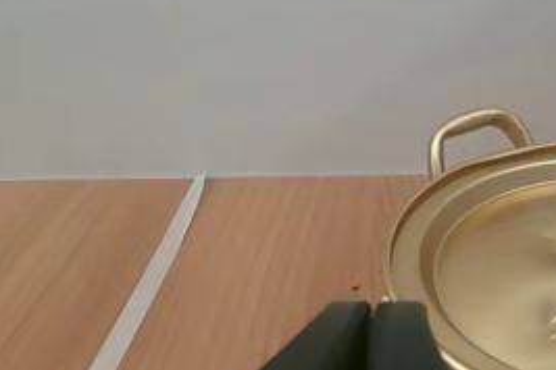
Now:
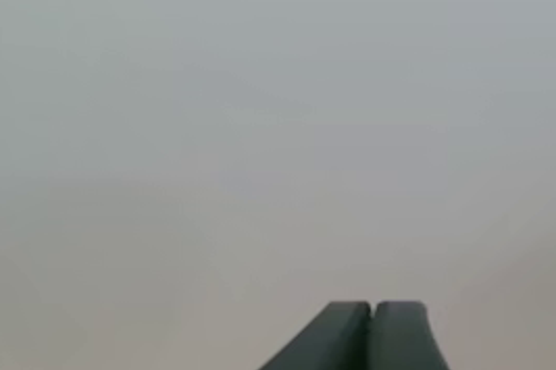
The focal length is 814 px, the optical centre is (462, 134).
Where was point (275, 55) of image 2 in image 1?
out of view
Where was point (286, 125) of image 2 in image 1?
out of view
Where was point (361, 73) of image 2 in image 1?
out of view
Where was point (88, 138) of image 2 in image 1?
out of view
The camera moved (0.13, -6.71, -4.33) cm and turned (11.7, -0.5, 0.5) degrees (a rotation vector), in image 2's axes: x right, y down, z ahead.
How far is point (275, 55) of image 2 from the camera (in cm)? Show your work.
Same point in image 1: out of view, so can't triangulate
Estimated depth ≈ 46.8 cm
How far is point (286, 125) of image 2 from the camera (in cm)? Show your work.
Same point in image 1: out of view, so can't triangulate
Estimated depth ≈ 48.0 cm
